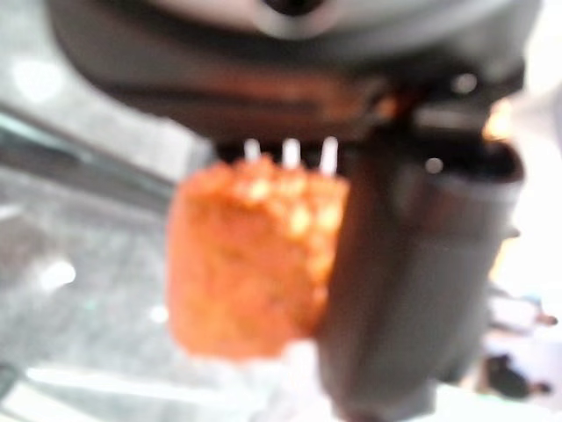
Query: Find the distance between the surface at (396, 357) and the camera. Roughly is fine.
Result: 3 inches
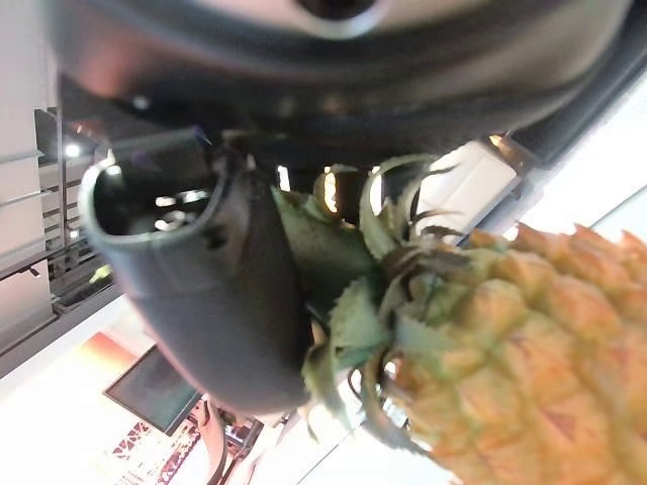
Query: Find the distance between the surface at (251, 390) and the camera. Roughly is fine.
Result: 3 inches
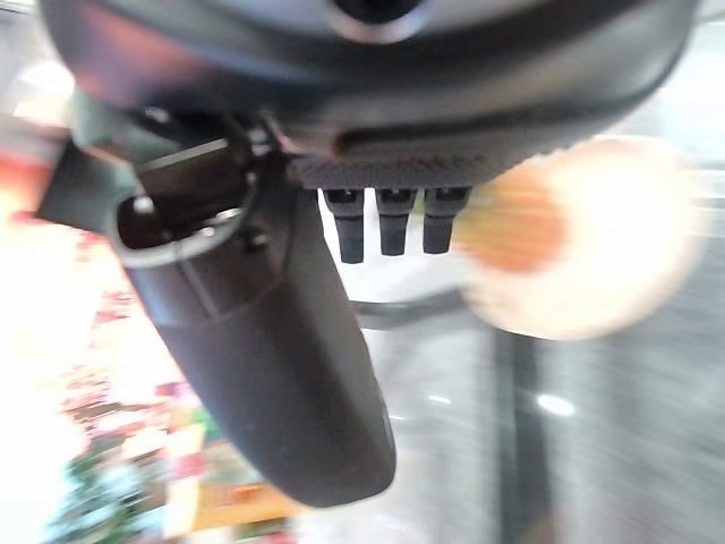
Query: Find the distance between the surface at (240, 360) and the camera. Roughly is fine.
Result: 3 inches
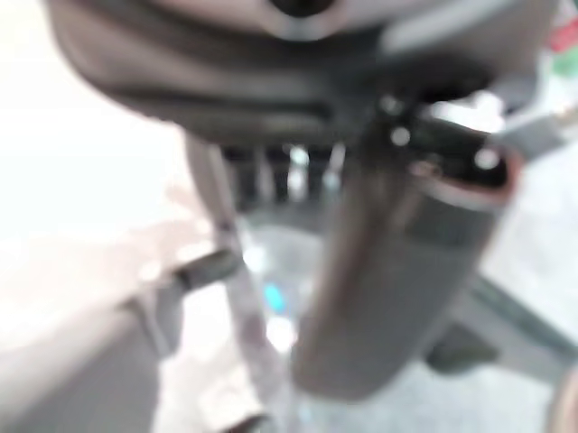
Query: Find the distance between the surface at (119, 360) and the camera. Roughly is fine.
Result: 5 inches
